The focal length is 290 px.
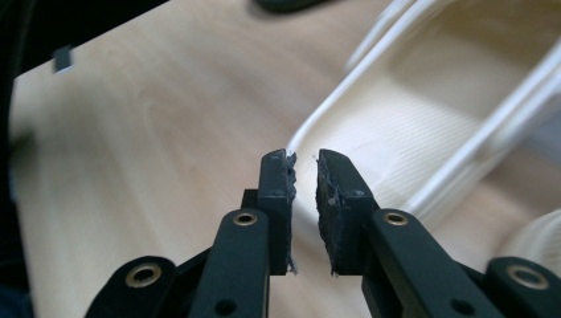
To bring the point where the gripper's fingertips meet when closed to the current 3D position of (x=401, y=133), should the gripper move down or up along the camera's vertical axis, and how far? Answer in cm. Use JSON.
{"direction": "up", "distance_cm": 2.4}

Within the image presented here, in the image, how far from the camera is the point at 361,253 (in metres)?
0.08

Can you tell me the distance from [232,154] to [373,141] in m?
0.10

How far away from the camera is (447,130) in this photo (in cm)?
19.6

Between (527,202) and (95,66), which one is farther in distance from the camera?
(95,66)

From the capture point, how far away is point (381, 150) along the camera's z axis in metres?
0.19

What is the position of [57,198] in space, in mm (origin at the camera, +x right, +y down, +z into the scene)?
(-175, 31, 224)

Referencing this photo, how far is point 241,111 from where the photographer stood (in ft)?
0.80

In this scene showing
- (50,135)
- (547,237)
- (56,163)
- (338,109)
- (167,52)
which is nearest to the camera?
(547,237)

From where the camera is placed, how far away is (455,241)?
0.16 meters

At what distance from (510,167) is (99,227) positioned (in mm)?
278

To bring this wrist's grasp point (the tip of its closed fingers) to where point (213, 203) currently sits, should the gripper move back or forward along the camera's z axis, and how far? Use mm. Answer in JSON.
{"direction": "forward", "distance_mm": 87}

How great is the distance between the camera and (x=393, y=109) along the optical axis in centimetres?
20.9

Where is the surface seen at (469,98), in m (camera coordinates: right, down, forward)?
(0.135, -0.043, 0.204)

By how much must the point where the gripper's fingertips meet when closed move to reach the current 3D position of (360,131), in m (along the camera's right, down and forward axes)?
(0.048, -0.025, 0.090)

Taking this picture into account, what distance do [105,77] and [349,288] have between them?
1.018 feet

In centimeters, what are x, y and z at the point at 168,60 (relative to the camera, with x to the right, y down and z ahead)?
(-11.7, -10.4, 30.3)

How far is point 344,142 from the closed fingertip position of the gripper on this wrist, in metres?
0.10

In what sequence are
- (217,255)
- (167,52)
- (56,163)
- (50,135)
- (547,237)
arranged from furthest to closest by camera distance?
(167,52) > (50,135) > (56,163) > (547,237) > (217,255)

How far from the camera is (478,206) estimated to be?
0.560ft

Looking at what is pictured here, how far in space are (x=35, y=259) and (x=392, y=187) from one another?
0.25 meters

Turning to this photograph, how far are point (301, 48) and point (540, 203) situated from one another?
8.61 inches

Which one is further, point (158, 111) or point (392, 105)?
point (158, 111)

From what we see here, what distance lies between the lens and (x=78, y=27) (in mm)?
369

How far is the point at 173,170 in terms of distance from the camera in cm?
22.1

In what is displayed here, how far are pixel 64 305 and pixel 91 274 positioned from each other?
0.069ft
